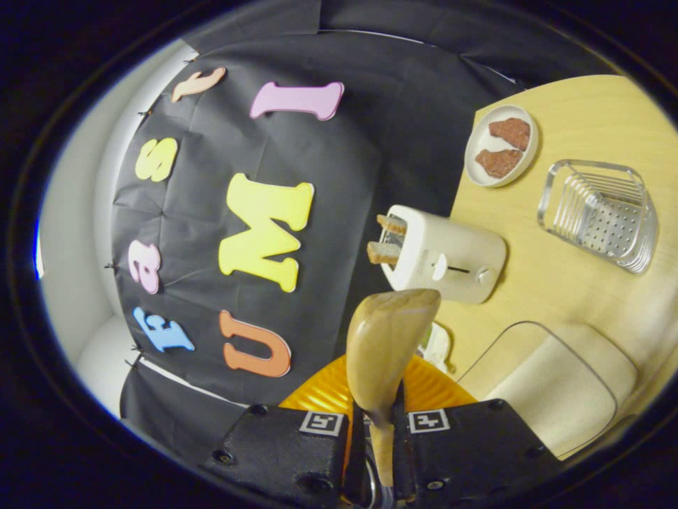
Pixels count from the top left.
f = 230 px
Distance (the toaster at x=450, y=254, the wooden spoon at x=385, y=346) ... 0.237 m
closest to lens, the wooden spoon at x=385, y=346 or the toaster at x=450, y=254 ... the wooden spoon
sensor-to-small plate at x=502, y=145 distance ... 0.315 m
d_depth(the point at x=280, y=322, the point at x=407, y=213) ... 0.389 m
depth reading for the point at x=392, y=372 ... 0.075 m
